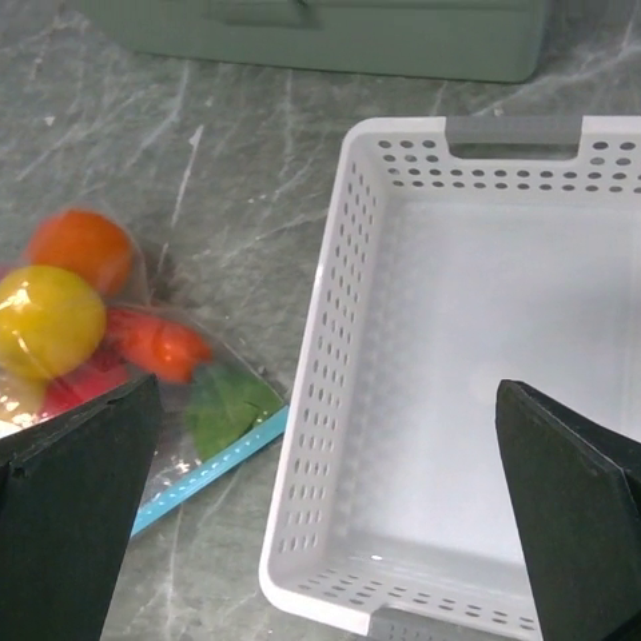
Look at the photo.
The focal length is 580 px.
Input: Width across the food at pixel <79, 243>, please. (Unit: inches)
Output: That'd be about 2.9 inches.
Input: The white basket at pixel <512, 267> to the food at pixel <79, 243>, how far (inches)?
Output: Roughly 12.3 inches.
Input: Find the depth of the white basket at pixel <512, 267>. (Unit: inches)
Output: About 15.9 inches from the camera.
